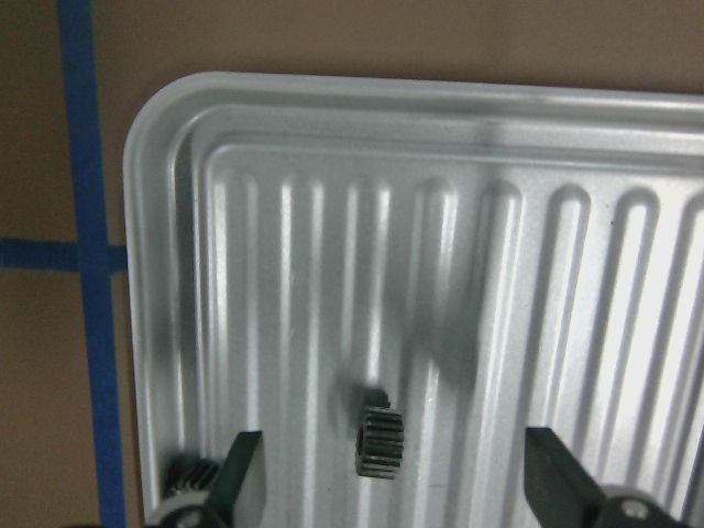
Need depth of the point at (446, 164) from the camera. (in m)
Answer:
about 0.155 m
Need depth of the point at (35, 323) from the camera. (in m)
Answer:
about 0.175 m
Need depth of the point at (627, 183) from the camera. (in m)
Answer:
about 0.154 m
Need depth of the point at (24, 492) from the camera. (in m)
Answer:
about 0.192 m
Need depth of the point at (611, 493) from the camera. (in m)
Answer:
about 0.180 m
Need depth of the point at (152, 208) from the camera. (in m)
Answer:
about 0.152 m
